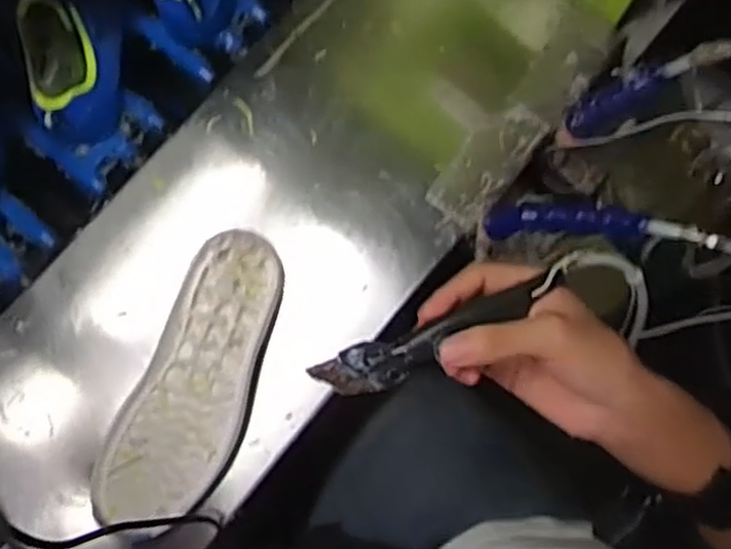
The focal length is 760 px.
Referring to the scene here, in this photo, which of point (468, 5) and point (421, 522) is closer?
point (421, 522)

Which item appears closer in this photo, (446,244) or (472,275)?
(472,275)

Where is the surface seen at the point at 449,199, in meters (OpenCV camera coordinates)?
(0.069, -0.062, 0.628)

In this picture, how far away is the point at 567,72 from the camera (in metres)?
0.664

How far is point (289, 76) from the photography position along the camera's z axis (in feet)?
2.125

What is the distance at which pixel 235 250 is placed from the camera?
59.5 cm

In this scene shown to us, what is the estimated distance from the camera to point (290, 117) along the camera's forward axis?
2.106ft

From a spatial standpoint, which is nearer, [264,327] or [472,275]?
[472,275]

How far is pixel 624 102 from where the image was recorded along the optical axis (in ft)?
1.803

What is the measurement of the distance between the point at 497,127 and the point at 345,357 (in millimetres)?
305

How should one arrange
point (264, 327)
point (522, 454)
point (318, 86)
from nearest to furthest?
point (264, 327) → point (318, 86) → point (522, 454)

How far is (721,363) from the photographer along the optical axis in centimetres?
126.0

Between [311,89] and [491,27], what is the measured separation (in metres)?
0.297

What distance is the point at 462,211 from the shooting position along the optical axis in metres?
0.627

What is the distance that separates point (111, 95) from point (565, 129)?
390 mm

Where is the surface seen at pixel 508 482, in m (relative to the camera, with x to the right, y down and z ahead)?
(0.135, 0.195, 0.712)

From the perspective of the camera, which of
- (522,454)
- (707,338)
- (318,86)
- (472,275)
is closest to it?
(472,275)

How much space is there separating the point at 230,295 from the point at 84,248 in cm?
13.3

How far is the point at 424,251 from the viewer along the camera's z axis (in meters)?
0.625

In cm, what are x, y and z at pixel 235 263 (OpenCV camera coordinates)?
(-10.2, -0.8, 59.3)

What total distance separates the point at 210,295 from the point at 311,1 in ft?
0.901

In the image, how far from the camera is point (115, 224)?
0.622 m

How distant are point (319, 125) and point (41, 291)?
0.863ft
